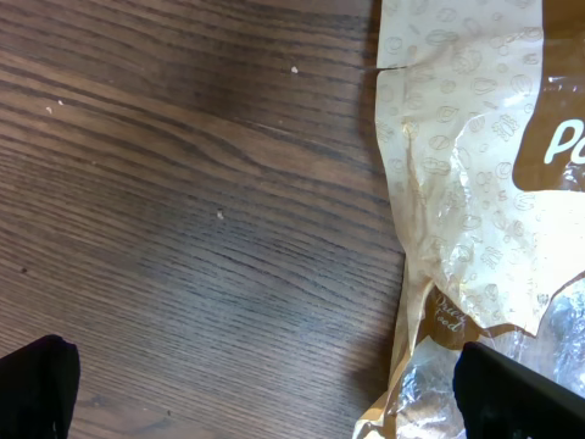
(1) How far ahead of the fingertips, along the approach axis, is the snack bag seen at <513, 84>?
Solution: 4.4 centimeters more.
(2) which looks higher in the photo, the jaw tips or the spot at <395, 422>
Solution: The jaw tips are higher in the photo.
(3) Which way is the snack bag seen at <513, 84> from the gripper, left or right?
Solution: Right for the snack bag seen at <513, 84>.
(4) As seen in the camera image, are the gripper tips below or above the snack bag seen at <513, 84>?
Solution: In the camera image, the gripper tips are below the snack bag seen at <513, 84>.
